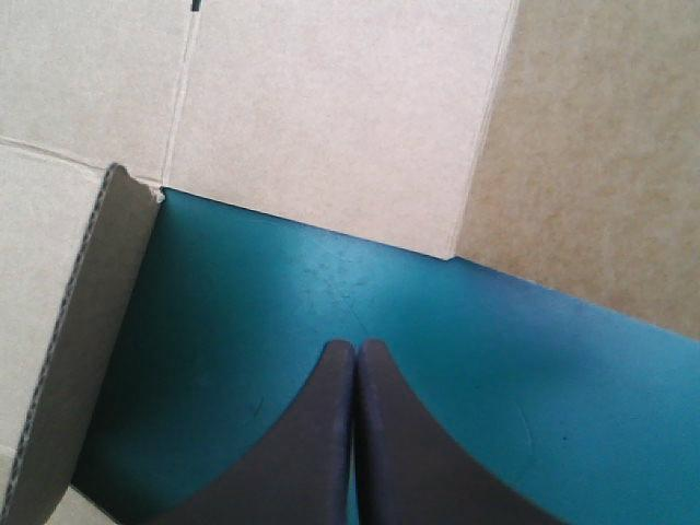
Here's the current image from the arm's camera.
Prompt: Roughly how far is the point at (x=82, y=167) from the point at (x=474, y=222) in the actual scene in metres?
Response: 0.137 meters

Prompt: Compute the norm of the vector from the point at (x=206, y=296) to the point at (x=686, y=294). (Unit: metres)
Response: 0.140 meters

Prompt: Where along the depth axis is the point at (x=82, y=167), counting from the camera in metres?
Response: 0.193 meters

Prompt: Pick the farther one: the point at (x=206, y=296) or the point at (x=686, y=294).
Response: the point at (x=206, y=296)

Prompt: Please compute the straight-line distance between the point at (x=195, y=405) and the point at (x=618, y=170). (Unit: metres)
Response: 0.149 meters

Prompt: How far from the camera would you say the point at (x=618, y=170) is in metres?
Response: 0.120 meters

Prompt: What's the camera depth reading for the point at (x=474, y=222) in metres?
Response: 0.164 meters

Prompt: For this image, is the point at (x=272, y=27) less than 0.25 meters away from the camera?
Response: yes

